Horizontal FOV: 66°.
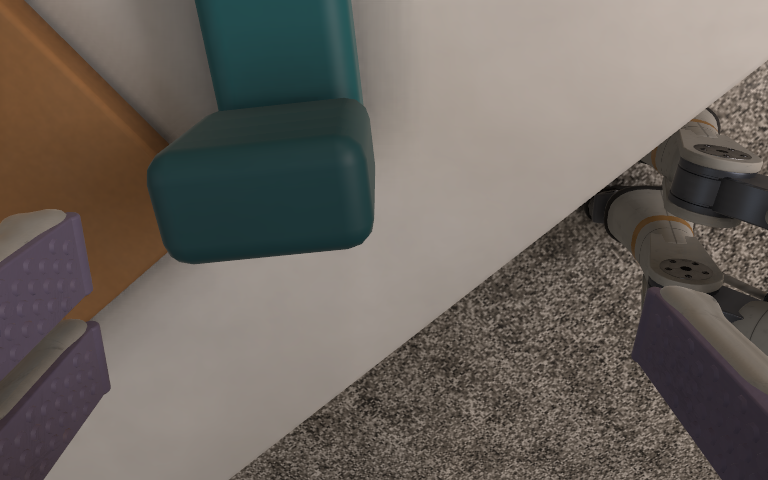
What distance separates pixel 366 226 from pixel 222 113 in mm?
110

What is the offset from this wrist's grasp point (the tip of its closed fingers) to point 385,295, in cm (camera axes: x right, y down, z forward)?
(0.4, 2.4, 30.0)

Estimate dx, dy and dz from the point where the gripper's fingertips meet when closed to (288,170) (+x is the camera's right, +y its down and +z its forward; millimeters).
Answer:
(-34, -43, 96)

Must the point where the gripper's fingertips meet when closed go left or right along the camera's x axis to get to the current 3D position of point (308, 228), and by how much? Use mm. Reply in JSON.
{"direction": "left", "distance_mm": 27}

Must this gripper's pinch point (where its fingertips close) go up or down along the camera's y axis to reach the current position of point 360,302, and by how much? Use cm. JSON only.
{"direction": "down", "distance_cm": 3.0}

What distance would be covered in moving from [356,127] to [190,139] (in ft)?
0.230

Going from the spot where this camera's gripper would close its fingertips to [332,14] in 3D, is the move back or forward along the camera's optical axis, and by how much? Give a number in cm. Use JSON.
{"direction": "forward", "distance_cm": 16.8}

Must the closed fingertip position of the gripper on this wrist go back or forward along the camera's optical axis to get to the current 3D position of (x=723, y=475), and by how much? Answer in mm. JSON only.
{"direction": "back", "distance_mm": 30}

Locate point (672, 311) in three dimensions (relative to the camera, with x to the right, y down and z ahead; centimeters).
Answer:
(5.8, 1.4, 11.9)

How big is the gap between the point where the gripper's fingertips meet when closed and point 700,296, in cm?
7.0

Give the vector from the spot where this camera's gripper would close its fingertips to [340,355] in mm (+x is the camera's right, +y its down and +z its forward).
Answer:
(-30, 72, 320)

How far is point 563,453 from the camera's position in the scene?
1455mm

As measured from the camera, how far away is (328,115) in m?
0.265

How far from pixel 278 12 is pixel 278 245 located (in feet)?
0.428

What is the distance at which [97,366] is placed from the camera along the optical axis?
5.19 inches

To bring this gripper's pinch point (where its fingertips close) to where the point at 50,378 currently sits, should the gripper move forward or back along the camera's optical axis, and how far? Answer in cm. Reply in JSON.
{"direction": "back", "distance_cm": 1.8}

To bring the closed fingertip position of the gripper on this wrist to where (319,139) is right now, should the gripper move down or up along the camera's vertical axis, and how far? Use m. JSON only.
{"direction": "up", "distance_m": 0.055}

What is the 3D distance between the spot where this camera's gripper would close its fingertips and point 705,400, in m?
0.067

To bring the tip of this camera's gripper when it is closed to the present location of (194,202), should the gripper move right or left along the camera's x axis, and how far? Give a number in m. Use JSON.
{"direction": "left", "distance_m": 0.072}

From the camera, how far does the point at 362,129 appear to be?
0.258m
